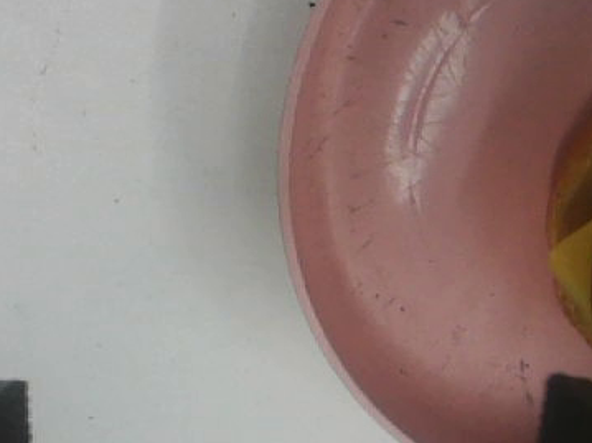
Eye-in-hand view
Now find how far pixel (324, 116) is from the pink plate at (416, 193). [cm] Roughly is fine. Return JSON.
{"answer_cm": 4}
